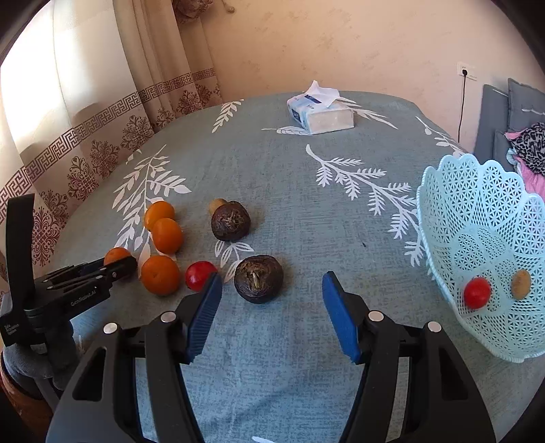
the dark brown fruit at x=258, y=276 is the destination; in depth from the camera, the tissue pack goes closer
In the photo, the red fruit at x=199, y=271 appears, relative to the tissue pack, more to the left.
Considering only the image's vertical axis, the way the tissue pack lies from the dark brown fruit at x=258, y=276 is up.
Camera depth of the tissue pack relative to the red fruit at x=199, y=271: farther.
